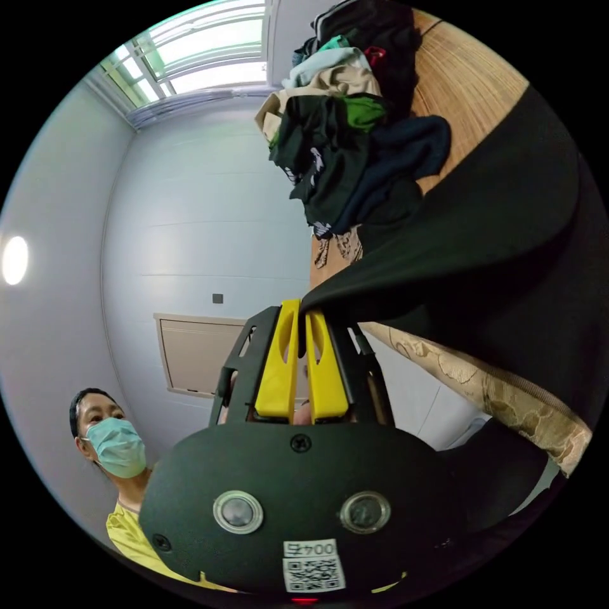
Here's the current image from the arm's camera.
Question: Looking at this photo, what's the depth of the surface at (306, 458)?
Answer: 4.1 cm

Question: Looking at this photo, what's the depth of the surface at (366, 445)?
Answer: 4.3 cm

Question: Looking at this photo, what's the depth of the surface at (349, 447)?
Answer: 4.3 cm

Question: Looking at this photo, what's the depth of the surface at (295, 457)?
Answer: 4.1 cm

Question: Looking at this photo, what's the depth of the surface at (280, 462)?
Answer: 4.0 cm

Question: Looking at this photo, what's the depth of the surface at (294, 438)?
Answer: 4.7 cm

